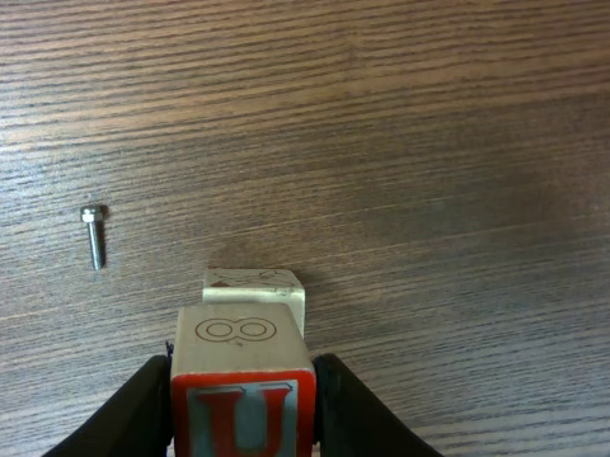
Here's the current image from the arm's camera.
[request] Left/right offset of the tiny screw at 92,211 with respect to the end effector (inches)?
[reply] Left: 2.1 in
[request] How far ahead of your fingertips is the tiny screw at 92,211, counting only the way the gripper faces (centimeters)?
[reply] 5.9 cm
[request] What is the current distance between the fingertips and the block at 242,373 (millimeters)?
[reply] 15 mm
